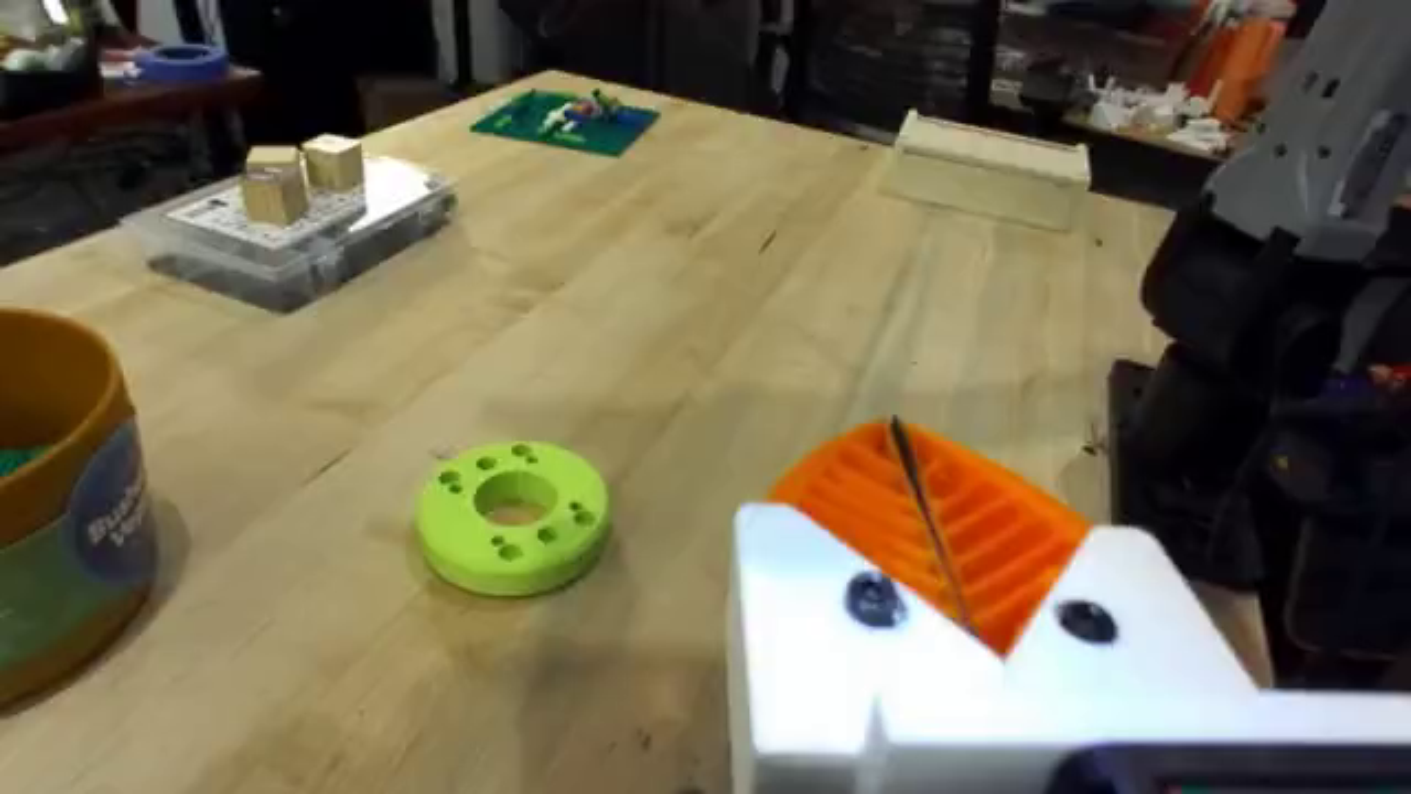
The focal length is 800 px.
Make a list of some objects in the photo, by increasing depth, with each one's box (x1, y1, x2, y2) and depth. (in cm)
orange tub: [0, 309, 157, 704], 28.1 cm
lime green ring: [417, 441, 611, 596], 35.0 cm
clear plastic box: [121, 157, 456, 313], 53.0 cm
wooden cube: [302, 135, 364, 192], 58.7 cm
blue tape roll: [134, 44, 229, 84], 127.3 cm

